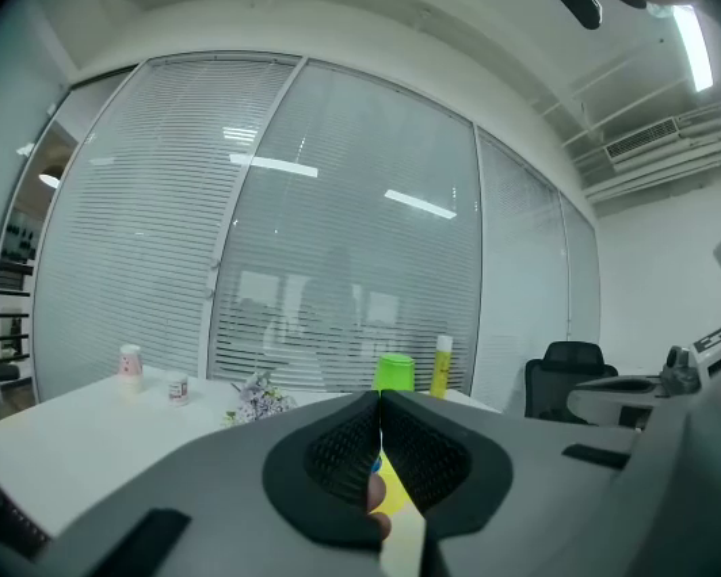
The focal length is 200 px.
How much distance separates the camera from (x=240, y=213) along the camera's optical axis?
0.634 meters

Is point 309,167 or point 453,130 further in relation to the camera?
point 453,130

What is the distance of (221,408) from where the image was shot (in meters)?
0.413

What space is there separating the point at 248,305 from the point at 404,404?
65.8 centimetres

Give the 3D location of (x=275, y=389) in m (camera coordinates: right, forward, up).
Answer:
(-0.191, 0.414, -0.224)

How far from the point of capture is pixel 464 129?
983mm

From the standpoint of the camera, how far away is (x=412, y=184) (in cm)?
83.1

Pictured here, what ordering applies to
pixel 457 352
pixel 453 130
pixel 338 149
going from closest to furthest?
pixel 338 149 < pixel 457 352 < pixel 453 130

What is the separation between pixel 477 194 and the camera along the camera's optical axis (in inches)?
37.16

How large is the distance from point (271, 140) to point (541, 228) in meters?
1.695

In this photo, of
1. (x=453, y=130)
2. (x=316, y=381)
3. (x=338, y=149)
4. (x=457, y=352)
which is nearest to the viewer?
(x=316, y=381)

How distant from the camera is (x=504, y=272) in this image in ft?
3.135

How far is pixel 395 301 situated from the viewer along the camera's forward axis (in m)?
0.764

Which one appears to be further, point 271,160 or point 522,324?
point 522,324

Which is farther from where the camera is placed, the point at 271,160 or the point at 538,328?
the point at 538,328

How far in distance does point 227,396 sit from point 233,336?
19.2cm

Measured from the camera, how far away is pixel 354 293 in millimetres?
724

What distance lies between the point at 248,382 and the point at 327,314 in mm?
342

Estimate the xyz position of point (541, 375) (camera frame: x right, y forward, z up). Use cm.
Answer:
(97.8, 82.5, -47.5)

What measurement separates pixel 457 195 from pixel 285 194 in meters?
0.783

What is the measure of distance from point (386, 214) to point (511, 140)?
1.412 m

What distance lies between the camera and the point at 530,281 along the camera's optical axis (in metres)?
1.024

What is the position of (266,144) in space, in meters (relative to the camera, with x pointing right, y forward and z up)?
(-0.371, 0.672, 0.561)
